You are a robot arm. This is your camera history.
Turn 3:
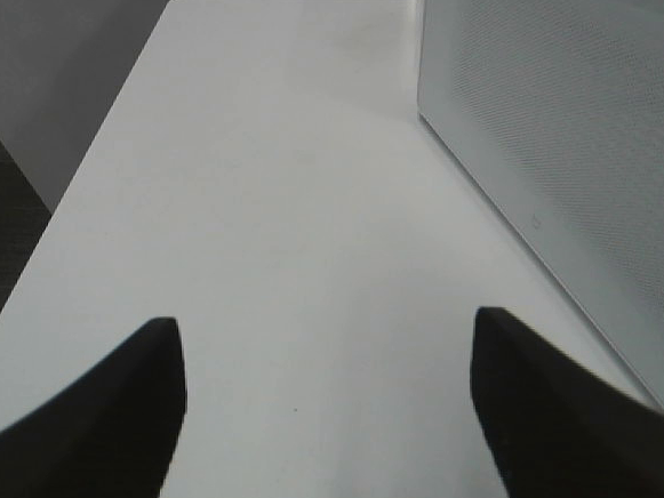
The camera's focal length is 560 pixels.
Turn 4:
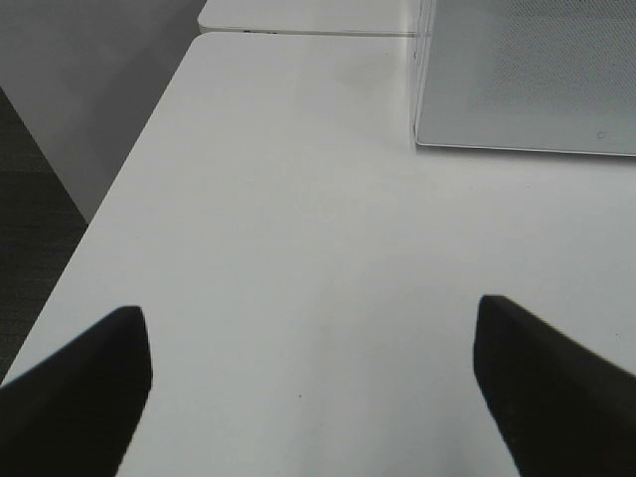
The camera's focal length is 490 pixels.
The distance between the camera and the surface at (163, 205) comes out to 48.2 centimetres.
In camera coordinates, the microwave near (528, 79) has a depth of 42.8 centimetres.
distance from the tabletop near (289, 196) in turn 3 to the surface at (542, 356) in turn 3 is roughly 37.9 centimetres
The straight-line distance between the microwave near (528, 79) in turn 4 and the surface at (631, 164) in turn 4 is 15.1 centimetres.
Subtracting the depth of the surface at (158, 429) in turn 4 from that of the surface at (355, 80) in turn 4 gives 26.4 centimetres.
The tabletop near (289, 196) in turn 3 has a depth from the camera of 46.5 centimetres.
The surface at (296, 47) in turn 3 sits 59.3 centimetres from the camera.
